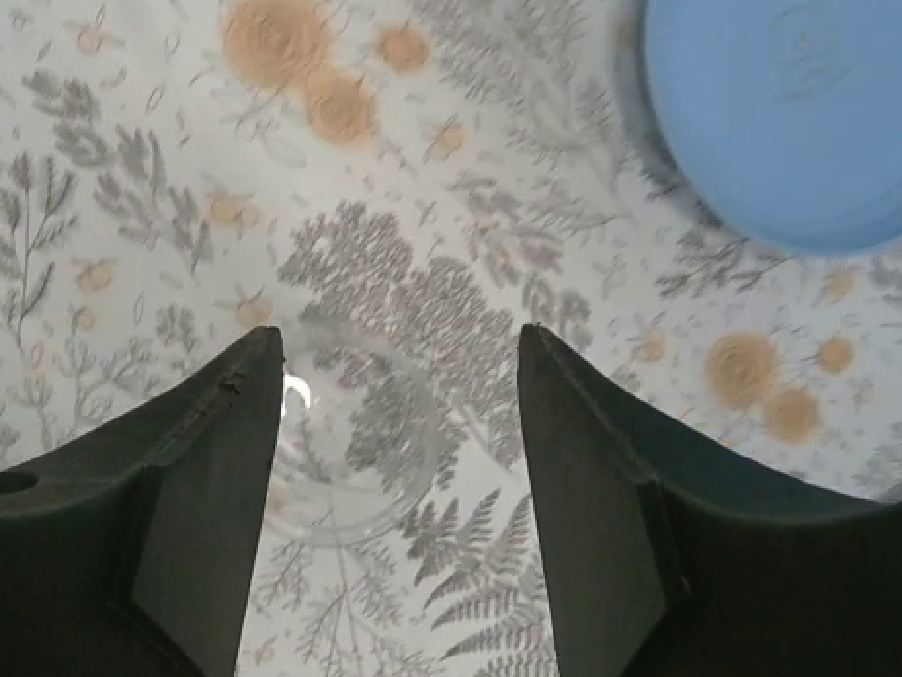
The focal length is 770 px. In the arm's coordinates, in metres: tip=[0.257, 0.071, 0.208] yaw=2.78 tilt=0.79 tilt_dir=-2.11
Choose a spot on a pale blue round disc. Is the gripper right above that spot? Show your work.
Pale blue round disc: pixel (838, 12)
Spot straight below the gripper: (326, 245)
Gap right in the picture ≈ 0.248 m
Gap up in the picture ≈ 0.111 m
Picture right, in the arm's axes = (cos(yaw), sin(yaw)) = (cos(2.78), sin(2.78)) = (-0.935, 0.354)
Picture up, in the arm's axes = (-sin(yaw), cos(yaw)) = (-0.354, -0.935)
Move = gap right × picture right + gap up × picture up = 0.248 × (-0.935, 0.354) + 0.111 × (-0.354, -0.935) = (-0.271, -0.016) m
Target = tip + move = (0.257, 0.071) + (-0.271, -0.016) = (-0.014, 0.055) m
Length of the move = √((-0.271)² + (-0.016)²) = 0.271 m
Lined up (within 0.02 m)? 0.271 ≥ 0.02, so no
